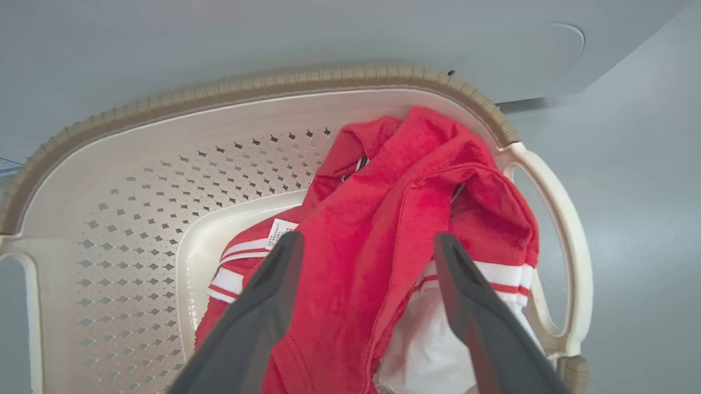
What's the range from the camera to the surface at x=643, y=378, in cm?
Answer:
27.4cm
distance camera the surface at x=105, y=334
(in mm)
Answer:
223mm
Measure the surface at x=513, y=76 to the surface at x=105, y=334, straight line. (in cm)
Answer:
35.4cm
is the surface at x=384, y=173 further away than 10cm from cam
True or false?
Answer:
true
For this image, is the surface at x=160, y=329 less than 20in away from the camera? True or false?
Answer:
true
